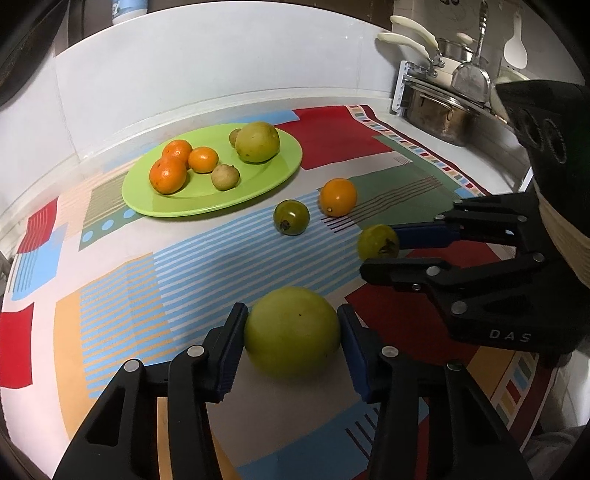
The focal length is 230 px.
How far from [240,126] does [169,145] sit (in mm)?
125

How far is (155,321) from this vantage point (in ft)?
0.420

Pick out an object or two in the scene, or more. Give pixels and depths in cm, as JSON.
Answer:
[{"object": "small yellow-green tomato", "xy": [377, 242], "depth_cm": 12.9}, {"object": "big green fruit", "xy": [291, 332], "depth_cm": 8.7}, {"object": "counter cloth", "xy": [122, 266], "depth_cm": 15.4}, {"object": "green plate", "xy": [207, 203], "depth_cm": 18.0}]

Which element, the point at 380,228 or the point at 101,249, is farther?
the point at 101,249

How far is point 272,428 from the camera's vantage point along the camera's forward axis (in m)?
0.092

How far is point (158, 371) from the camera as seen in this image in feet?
0.209

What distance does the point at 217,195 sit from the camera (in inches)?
7.65

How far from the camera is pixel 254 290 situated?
0.149 metres

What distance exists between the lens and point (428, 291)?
9.5 centimetres

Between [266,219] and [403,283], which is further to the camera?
[266,219]

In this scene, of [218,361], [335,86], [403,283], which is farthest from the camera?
[335,86]

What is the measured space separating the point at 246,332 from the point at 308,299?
0.032 meters

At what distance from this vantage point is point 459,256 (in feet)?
0.571

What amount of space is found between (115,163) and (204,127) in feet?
0.514

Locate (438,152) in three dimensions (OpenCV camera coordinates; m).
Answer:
(0.286, -0.192, 0.346)

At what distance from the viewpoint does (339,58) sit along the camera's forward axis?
342mm

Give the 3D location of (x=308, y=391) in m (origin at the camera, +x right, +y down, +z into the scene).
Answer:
(0.009, 0.078, 0.107)

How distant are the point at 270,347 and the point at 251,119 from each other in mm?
369
